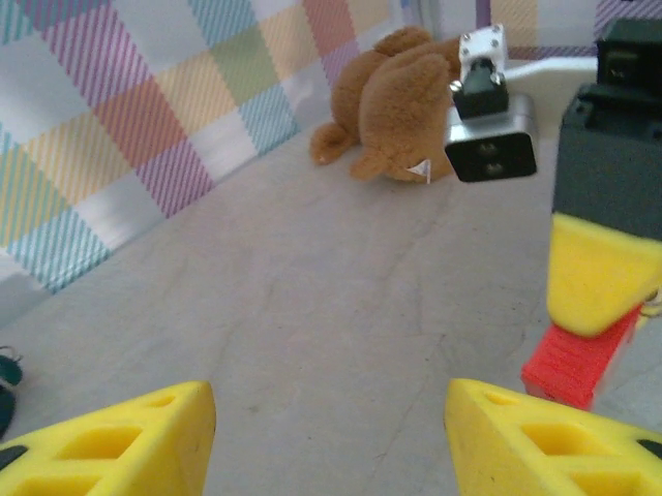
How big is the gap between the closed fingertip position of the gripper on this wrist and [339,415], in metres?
0.20

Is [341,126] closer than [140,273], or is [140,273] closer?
[140,273]

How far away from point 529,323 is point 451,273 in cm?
7.6

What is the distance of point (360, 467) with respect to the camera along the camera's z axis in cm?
25.1

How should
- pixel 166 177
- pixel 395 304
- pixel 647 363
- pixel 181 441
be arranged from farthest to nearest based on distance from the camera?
pixel 166 177
pixel 395 304
pixel 647 363
pixel 181 441

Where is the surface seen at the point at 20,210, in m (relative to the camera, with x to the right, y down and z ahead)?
(-0.360, -0.046, 0.475)

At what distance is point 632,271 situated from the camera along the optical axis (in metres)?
0.12

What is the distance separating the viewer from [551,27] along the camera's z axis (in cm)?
64.5

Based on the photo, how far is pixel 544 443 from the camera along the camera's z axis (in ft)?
0.23

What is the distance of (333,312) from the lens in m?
0.35

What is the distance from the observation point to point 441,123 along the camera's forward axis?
16.33 inches

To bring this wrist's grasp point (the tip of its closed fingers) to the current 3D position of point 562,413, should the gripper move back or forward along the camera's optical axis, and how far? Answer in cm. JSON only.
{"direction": "back", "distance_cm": 2.0}

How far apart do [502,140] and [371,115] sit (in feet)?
0.81

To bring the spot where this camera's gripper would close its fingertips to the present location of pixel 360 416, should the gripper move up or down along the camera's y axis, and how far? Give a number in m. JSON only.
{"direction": "down", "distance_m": 0.079}

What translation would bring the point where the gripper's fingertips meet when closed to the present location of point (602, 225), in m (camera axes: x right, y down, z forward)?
(0.084, -0.042, 0.030)

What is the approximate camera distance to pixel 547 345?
0.450ft

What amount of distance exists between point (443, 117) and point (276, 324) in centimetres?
26.6

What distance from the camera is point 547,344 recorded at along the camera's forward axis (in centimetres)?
13.7

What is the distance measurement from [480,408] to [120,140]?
559 mm

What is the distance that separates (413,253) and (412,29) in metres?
0.32

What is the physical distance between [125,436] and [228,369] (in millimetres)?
283

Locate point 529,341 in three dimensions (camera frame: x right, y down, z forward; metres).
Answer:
(0.141, 0.064, 0.280)

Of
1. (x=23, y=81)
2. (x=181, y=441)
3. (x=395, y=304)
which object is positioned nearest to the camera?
(x=181, y=441)

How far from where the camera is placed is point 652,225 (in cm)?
11.6

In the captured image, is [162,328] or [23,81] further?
[23,81]

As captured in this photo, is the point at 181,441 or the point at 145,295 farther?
the point at 145,295

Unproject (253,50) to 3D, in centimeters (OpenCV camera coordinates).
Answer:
(-10.5, -29.4, 59.5)
